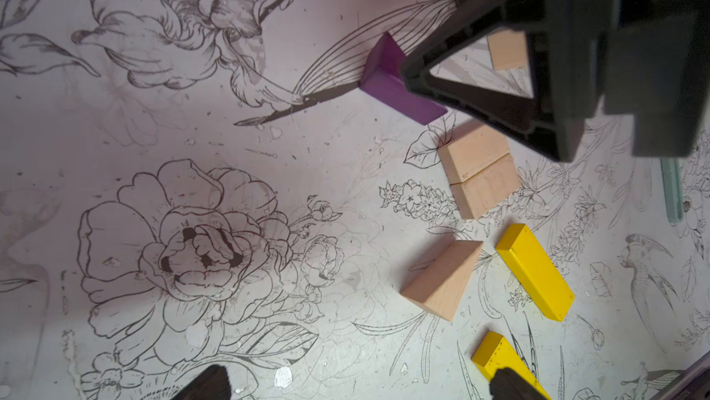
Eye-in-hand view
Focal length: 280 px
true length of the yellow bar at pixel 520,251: 9.6 cm
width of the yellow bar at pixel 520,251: 3.4 cm
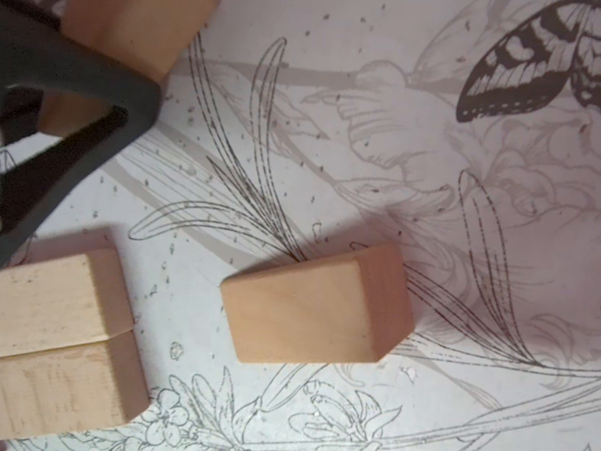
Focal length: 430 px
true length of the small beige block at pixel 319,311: 6.4 cm
